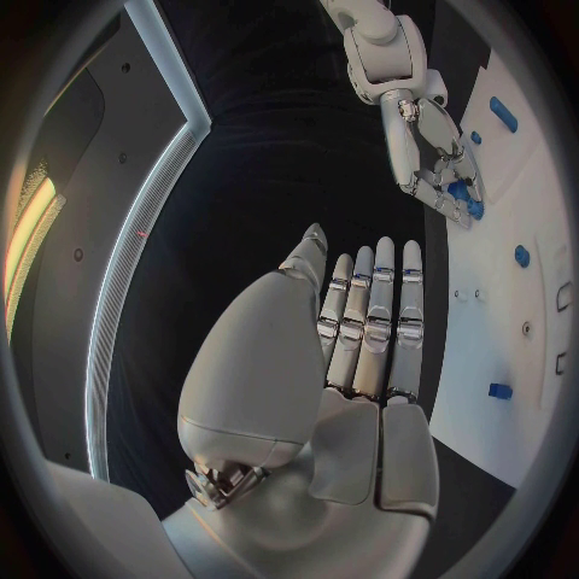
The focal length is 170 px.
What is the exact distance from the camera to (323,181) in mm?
687

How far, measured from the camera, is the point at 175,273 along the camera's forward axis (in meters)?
0.78

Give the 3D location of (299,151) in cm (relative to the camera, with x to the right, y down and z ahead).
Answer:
(3.8, -59.1, 76.1)

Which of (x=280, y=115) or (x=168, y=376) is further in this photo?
(x=280, y=115)

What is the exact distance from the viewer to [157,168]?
82.4cm

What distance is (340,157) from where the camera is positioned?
2.278 ft

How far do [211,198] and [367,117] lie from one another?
1001 millimetres

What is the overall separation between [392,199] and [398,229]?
119mm

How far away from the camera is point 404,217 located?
564 millimetres

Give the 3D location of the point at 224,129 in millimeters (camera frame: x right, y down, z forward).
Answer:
(-523, -995, 982)

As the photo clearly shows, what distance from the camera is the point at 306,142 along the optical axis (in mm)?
763

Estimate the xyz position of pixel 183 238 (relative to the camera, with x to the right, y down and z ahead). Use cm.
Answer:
(-63.0, -24.2, 81.8)

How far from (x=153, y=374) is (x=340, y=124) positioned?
1.57 m

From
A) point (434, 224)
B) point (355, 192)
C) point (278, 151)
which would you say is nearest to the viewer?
point (434, 224)

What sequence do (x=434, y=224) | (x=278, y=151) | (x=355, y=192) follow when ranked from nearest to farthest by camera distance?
(x=434, y=224)
(x=355, y=192)
(x=278, y=151)

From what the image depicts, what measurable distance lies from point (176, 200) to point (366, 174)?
1.18 m

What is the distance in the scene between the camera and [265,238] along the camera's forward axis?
692 mm

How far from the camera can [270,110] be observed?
87.7 centimetres

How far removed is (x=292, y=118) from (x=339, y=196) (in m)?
0.60

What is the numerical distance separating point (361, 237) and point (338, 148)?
0.43 meters

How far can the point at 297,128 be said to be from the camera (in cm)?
80.2

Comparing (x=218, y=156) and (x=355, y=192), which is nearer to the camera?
(x=355, y=192)
